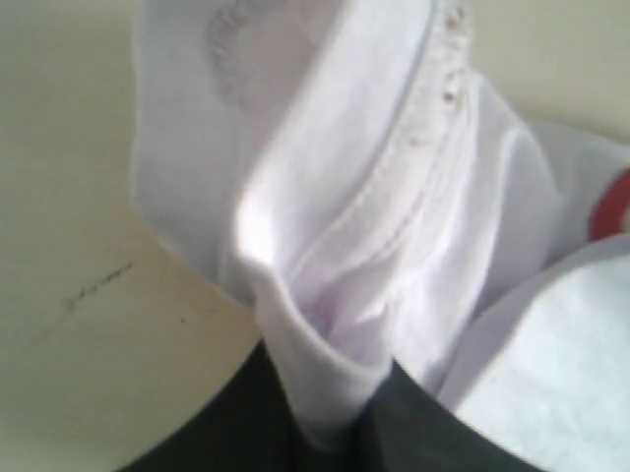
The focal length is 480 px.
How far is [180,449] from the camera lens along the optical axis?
6.3 cm

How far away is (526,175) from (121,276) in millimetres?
164

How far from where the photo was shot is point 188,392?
195 millimetres

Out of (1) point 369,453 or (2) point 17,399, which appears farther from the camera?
(2) point 17,399

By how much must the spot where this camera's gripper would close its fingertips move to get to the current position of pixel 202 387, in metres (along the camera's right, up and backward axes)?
(-0.046, -0.038, -0.076)

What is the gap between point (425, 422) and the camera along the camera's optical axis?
0.069 meters

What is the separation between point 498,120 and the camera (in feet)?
0.636

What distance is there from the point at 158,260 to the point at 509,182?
0.141 m

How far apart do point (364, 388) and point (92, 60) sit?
152 millimetres

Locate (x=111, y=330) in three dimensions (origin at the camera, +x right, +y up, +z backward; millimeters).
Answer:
(-77, -45, -187)

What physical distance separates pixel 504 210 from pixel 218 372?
13.2cm

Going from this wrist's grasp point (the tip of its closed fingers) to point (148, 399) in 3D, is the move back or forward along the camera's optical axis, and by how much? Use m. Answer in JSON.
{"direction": "forward", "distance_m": 0.073}

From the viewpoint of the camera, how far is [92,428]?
0.626ft

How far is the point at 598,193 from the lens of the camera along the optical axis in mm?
196

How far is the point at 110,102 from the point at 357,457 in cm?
15.6

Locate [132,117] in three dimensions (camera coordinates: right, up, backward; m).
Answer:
(-0.066, 0.035, -0.177)

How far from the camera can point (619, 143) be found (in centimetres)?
20.1

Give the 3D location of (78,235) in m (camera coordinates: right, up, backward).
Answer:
(-0.087, -0.008, -0.181)

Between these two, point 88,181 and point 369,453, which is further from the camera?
point 88,181

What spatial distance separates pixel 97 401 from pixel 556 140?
8.28 inches

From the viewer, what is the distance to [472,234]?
0.190 m

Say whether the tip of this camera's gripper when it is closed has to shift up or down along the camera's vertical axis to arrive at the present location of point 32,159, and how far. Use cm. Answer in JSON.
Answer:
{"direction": "up", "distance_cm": 5.1}

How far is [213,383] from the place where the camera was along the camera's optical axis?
0.643 ft

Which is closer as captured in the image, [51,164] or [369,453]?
[369,453]

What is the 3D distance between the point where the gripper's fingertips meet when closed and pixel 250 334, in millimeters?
83
